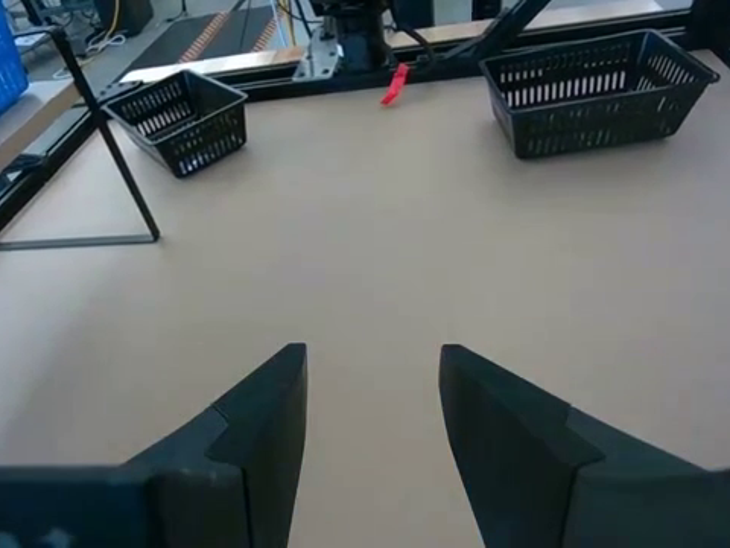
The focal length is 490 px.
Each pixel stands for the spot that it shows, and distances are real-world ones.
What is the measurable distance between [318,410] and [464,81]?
0.442 metres

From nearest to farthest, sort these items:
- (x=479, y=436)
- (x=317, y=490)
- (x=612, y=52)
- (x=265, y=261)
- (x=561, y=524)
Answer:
(x=561, y=524)
(x=479, y=436)
(x=317, y=490)
(x=265, y=261)
(x=612, y=52)

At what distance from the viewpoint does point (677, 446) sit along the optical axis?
25.7 centimetres

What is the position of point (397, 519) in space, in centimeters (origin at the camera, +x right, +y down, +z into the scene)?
(1.6, 12.4, 24.7)

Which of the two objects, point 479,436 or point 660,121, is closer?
point 479,436

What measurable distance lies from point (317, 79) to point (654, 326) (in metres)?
0.458

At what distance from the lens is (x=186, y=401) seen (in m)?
0.311

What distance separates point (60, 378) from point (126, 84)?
497 mm

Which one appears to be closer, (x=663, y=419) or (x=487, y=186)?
(x=663, y=419)

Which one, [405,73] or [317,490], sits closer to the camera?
[317,490]

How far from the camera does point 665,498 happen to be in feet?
0.150

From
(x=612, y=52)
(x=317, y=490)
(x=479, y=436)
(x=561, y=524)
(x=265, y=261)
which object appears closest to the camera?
(x=561, y=524)

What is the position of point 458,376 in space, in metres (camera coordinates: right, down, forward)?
(0.017, 0.019, 0.093)

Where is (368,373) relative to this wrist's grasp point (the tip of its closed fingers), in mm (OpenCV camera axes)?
(0, 42, 200)

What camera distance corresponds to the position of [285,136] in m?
0.545

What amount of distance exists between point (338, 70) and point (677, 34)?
369mm

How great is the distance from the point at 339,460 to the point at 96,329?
225 millimetres

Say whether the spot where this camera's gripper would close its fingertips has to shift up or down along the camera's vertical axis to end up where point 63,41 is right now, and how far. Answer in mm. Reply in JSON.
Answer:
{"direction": "up", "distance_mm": 174}

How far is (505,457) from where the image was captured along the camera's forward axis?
7.6 cm

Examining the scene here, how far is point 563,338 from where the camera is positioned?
1.019ft

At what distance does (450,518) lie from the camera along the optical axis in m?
0.245

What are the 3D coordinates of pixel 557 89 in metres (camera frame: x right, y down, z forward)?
(0.193, -0.186, 0.510)

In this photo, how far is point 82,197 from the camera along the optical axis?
513 millimetres

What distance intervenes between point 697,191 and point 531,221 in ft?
0.412

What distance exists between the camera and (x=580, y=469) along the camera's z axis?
0.194 feet

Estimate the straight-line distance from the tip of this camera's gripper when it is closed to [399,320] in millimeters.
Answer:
228

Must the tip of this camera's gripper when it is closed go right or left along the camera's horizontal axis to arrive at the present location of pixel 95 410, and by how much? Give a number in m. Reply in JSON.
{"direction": "left", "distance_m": 0.182}
